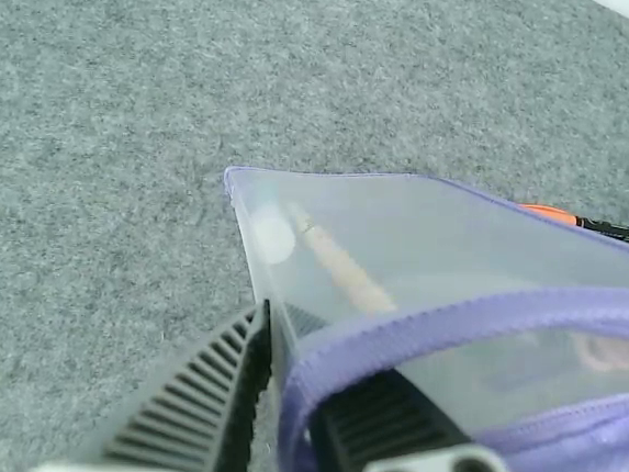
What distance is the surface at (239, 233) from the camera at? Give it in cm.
28.2 cm
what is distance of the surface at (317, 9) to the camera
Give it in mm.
343 mm
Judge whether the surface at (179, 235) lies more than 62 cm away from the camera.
nope
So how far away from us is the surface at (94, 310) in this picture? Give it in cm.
25.2 cm
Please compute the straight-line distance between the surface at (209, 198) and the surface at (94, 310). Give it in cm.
8.4 cm
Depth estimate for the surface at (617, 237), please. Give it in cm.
33.1 cm
